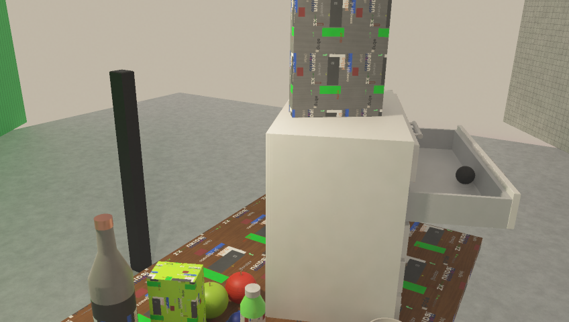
How far is the ball near <465, 175> from where the picture was taken?
a) 104.8 cm
b) 222.7 cm
a
Please determine how far apart the bottle near <252, 305> and the ball near <465, 175> are.
a) 29.0 cm
b) 56.2 cm
b
need distance the surface at <239, 279> to the surface at <438, 140>
a) 70.0 cm
b) 147.4 cm
a
How far away does the surface at <359, 267> sit from the point where this was shot?
a) 92.9 cm
b) 52.4 cm
c) 292.6 cm
d) 164.9 cm
a
Can you see whether the bottle near <252, 305> or the surface at <239, 279> is farther from the camera?
a) the bottle near <252, 305>
b) the surface at <239, 279>
b
